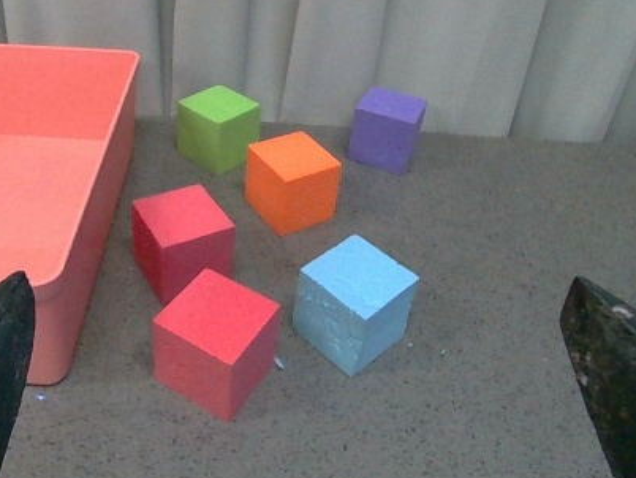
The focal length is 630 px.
1. When listing objects in order starting from the image's left edge, does the red foam cube at (184, 235) come before or after the gripper?
Options: after | before
before
2. If the robot was trying to centre the red foam cube at (184, 235), did its aim overshoot to the left?
Options: yes | no
no
